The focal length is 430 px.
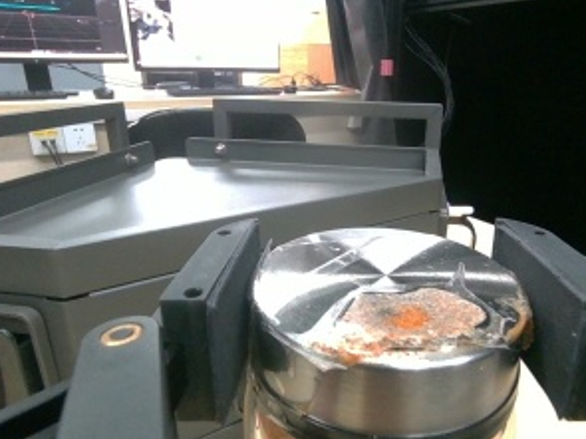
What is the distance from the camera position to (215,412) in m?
0.075

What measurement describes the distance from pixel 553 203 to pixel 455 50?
637 mm

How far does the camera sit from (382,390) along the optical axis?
0.218 ft

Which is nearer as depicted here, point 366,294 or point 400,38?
point 366,294

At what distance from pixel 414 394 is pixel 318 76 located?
7.637 ft

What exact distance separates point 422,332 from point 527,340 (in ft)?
0.068

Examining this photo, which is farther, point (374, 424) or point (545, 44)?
point (545, 44)

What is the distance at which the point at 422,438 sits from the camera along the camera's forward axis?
0.224ft

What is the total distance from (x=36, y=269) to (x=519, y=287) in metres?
0.156

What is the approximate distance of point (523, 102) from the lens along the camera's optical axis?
4.328 feet

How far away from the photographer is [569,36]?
114.2 cm

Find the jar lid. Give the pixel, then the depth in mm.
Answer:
(388, 328), 73 mm

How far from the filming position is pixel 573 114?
118.0 cm

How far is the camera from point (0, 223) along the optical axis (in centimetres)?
23.7

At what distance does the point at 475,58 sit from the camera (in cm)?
143.7

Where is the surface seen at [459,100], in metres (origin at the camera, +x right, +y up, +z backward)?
(0.613, 0.438, -1.535)

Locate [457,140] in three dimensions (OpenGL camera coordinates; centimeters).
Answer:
(62.4, 30.1, -158.2)

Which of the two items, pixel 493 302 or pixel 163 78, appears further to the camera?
pixel 163 78
